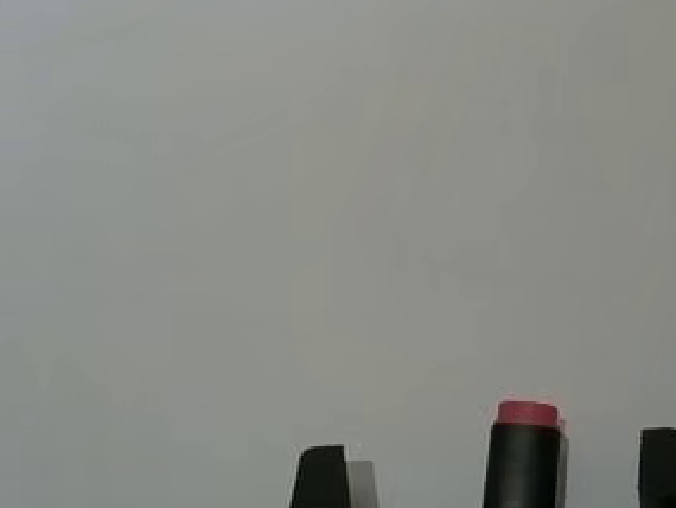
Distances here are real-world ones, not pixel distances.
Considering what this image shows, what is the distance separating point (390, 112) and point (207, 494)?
99 millimetres

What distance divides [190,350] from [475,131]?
0.273 feet

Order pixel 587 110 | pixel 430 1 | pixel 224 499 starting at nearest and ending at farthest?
pixel 224 499, pixel 587 110, pixel 430 1

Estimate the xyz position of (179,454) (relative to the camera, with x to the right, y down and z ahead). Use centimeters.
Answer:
(-3.2, 4.1, 20.3)

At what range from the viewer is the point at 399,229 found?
0.22 m

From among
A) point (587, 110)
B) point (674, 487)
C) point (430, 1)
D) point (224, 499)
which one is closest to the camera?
point (674, 487)

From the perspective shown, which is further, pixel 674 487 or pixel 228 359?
pixel 228 359

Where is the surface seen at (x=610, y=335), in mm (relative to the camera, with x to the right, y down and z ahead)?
(59, 18, 196)

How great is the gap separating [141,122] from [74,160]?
1.9 cm

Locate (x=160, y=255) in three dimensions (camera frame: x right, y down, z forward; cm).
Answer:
(-4.1, 0.0, 22.7)

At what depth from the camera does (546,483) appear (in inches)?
6.80

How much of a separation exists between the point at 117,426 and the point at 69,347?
23mm

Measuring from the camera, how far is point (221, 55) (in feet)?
0.83

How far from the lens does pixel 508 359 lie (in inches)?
7.85

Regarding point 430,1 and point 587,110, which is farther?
point 430,1

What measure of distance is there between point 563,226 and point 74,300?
0.11 meters

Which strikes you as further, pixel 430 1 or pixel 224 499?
pixel 430 1

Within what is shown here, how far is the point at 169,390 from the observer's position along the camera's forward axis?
210 mm

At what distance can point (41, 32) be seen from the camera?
0.878ft

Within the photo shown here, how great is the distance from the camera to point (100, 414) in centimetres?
21.0

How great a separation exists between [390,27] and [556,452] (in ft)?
0.40

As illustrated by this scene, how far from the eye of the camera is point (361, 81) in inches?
9.37

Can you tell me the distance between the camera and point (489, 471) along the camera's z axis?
0.18 meters
